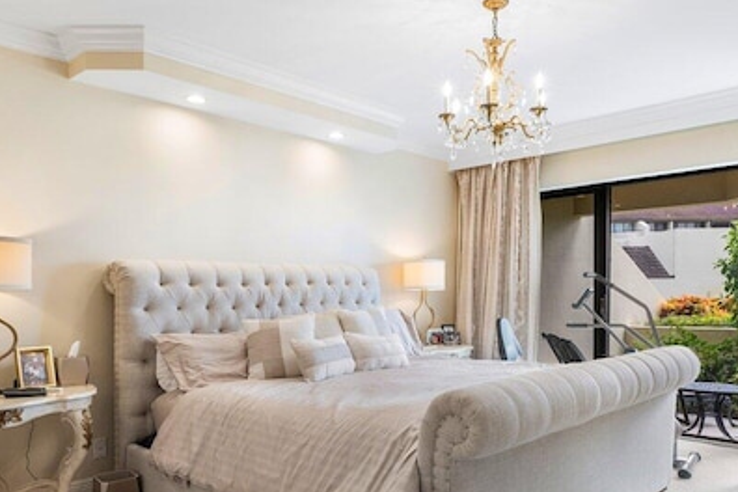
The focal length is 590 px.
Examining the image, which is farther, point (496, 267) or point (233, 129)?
point (496, 267)

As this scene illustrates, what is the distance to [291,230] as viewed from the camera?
4.64 metres

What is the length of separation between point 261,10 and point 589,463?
2757mm

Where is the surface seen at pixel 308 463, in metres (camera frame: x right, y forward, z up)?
(-0.24, 2.28, -0.86)

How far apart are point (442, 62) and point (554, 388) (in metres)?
2.41

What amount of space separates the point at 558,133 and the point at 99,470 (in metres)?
4.40

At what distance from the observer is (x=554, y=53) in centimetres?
365

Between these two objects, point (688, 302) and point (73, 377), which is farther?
point (688, 302)

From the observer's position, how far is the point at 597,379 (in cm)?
239

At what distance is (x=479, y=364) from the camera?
3998mm

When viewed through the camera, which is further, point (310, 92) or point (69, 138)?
point (310, 92)

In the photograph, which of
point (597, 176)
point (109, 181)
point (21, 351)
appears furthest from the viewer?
point (597, 176)

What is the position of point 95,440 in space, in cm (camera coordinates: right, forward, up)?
(-163, 350, -117)

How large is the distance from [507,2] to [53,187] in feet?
8.74

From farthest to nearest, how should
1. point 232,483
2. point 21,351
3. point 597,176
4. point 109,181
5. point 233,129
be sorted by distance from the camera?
point 597,176 > point 233,129 > point 109,181 > point 21,351 > point 232,483

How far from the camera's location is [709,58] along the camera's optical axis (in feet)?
12.2

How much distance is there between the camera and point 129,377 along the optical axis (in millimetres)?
3421

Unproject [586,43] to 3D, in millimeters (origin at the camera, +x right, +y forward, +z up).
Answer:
(1263, 3513, 1163)

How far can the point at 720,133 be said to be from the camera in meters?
4.50

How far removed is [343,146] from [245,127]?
38.3 inches

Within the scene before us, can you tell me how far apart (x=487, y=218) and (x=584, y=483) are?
11.6ft

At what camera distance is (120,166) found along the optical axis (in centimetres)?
374

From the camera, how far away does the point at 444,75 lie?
13.4 feet
